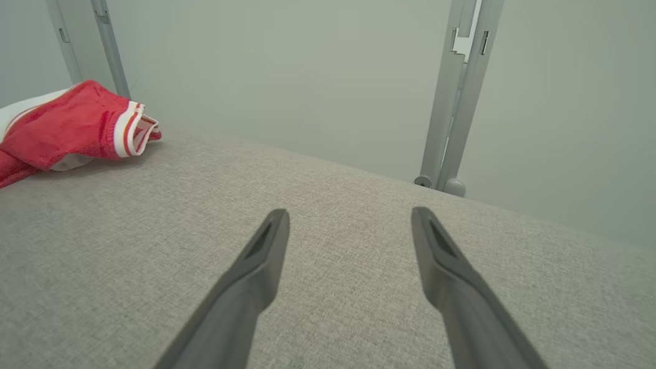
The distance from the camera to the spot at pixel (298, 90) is 640 mm.
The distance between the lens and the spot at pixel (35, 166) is 265 mm.
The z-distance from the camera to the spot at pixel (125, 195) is 253 mm.
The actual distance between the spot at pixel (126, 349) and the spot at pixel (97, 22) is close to 1031 mm.
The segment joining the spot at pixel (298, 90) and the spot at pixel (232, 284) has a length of 605 mm.
